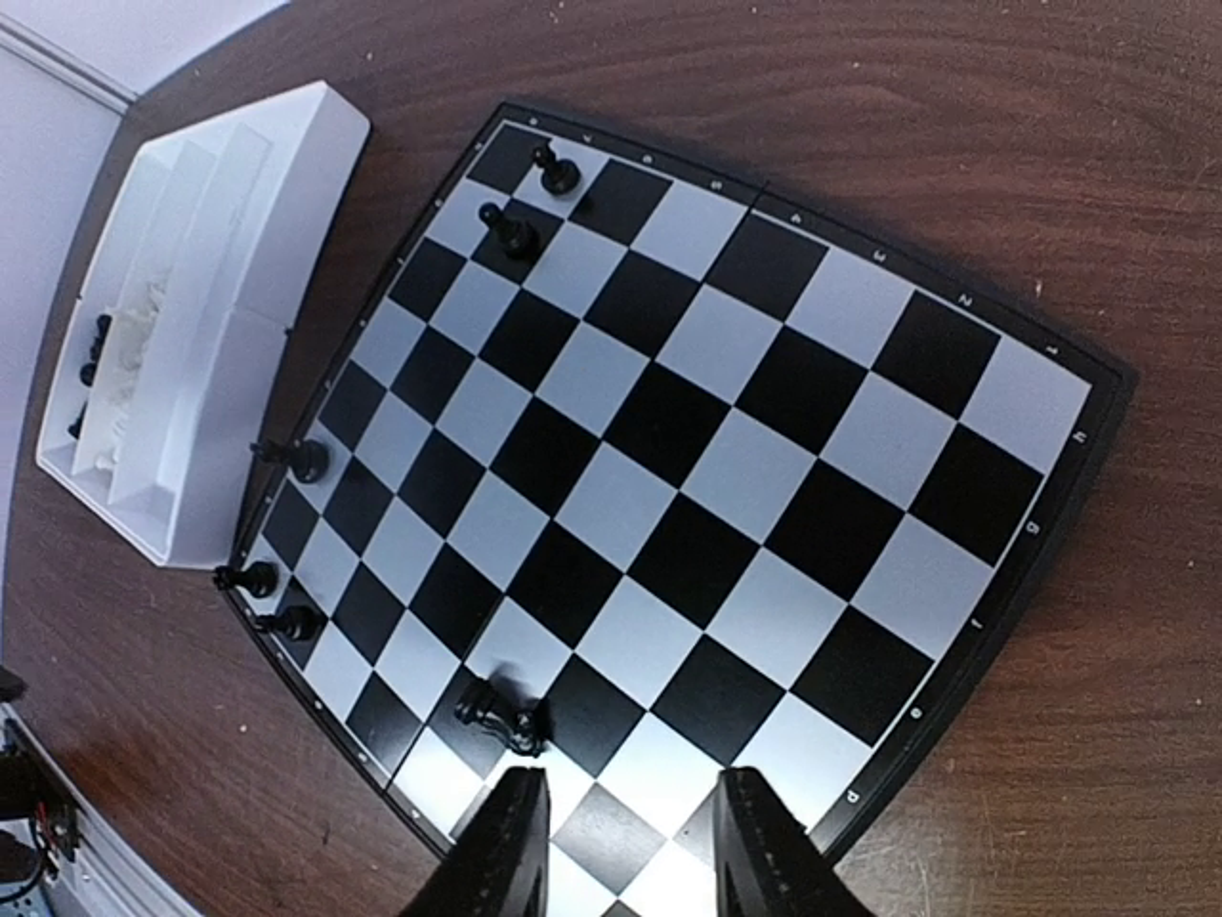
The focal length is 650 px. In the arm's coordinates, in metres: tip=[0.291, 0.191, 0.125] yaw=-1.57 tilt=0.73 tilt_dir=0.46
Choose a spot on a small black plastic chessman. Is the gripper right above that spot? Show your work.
Small black plastic chessman: at (516, 234)
Spot straight below the gripper: (756, 703)
Gap right in the picture ≈ -0.079 m
Gap up in the picture ≈ 0.170 m
Picture right, in the arm's axes = (cos(yaw), sin(yaw)) = (cos(-1.57), sin(-1.57)) = (0.001, -1.000)
Picture up, in the arm's axes = (-sin(yaw), cos(yaw)) = (1.000, 0.001)
Move = gap right × picture right + gap up × picture up = -0.079 × (0.001, -1.000) + 0.170 × (1.000, 0.001) = (0.170, 0.079) m
Goal = tip + move = (0.291, 0.191) + (0.170, 0.079) = (0.461, 0.270) m
Distance to move = √(0.170² + 0.079²) = 0.187 m
Lined up (within 0.02 m)? 0.187 ≥ 0.02, so no
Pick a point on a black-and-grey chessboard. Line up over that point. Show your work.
Black-and-grey chessboard: at (728, 478)
Spot straight below the gripper: (756, 703)
Gap right in the picture ≈ -0.005 m
Gap up in the picture ≈ 0.069 m
Picture right, in the arm's axes = (cos(yaw), sin(yaw)) = (cos(-1.57), sin(-1.57)) = (0.001, -1.000)
Picture up, in the arm's axes = (-sin(yaw), cos(yaw)) = (1.000, 0.001)
Move = gap right × picture right + gap up × picture up = -0.005 × (0.001, -1.000) + 0.069 × (1.000, 0.001) = (0.069, 0.005) m
Goal = tip + move = (0.291, 0.191) + (0.069, 0.005) = (0.360, 0.196) m
Distance to move = √(0.069² + 0.005²) = 0.069 m
Lined up to begin with (within 0.02 m)? 0.069 ≥ 0.02, so no
